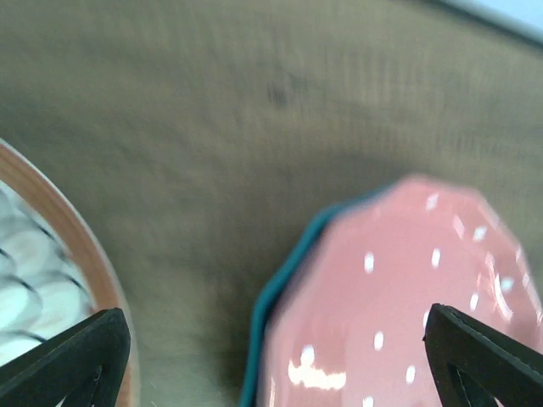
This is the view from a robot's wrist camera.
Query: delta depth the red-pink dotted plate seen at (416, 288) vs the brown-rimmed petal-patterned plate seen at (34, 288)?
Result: 8.7 cm
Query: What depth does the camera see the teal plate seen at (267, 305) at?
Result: 16.8 cm
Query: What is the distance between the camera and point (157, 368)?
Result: 14.9 cm
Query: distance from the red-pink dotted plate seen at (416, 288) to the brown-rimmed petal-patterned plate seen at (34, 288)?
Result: 19.5 cm
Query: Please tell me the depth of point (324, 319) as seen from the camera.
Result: 17.7 cm
